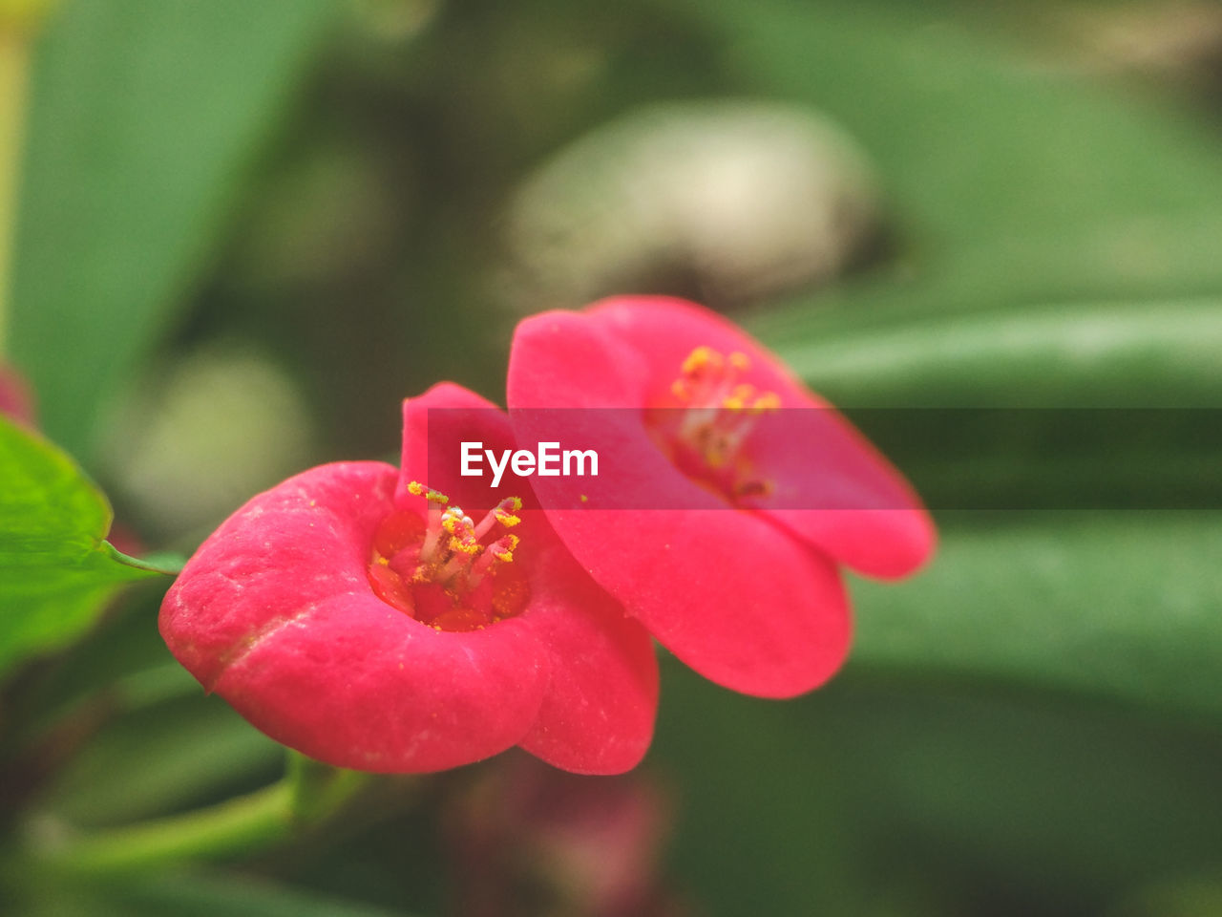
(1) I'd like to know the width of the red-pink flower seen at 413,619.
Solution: approx. 1.3 cm
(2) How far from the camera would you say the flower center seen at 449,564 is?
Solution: approx. 5.0 cm
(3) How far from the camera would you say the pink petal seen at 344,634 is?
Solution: approx. 4.5 cm
